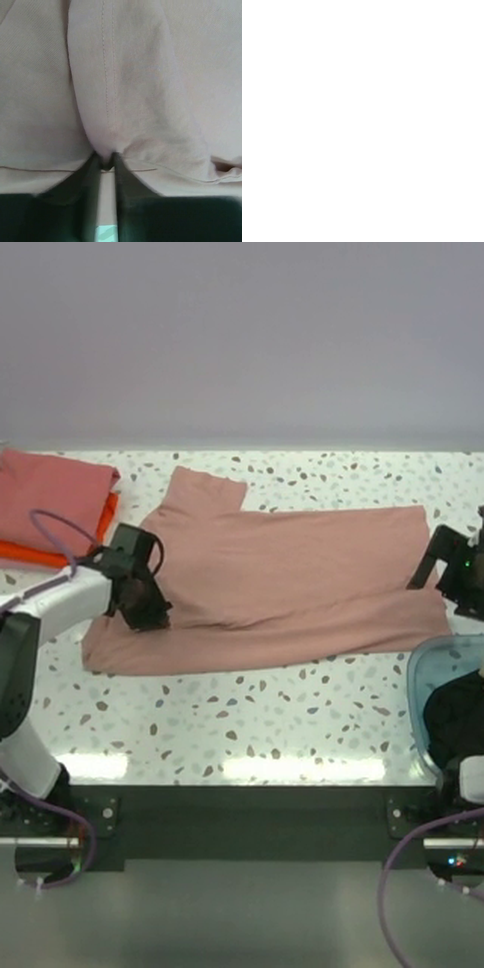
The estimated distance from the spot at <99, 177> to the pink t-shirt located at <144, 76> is 7.5 centimetres.
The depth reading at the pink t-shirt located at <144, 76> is 12.9 centimetres.
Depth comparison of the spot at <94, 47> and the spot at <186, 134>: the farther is the spot at <186, 134>.
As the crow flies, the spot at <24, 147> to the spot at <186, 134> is 12.3 centimetres.
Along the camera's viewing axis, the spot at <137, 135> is 15.0 centimetres out.
